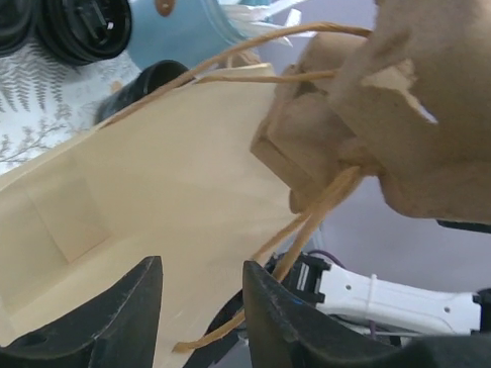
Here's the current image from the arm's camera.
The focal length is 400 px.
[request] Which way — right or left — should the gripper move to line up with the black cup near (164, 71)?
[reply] left
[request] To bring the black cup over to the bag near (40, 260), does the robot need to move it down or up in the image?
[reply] down
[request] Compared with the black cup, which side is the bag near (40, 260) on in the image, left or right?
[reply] left
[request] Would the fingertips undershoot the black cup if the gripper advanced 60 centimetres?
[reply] No.
